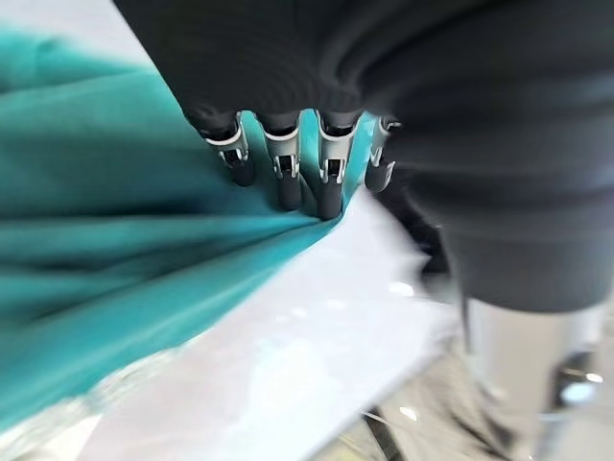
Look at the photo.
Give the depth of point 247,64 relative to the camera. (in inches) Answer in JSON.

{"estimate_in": 2.8}

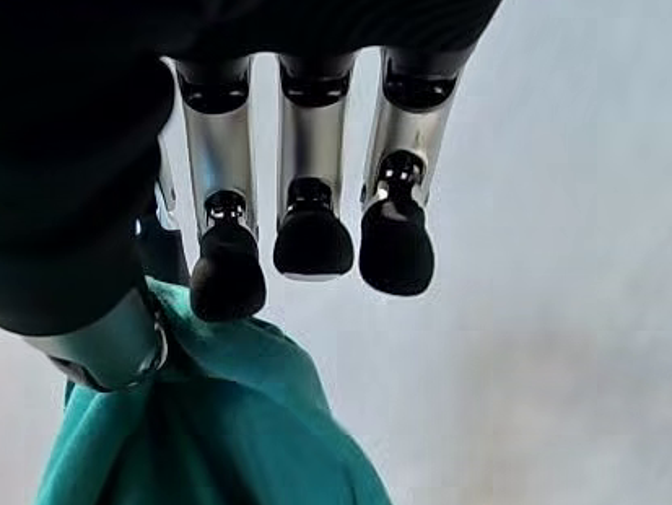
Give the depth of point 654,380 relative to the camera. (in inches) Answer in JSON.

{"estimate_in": 11.4}

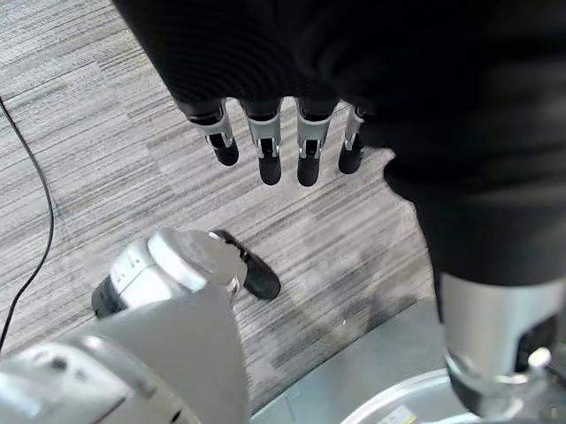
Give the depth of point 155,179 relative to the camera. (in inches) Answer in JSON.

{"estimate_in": 22.3}

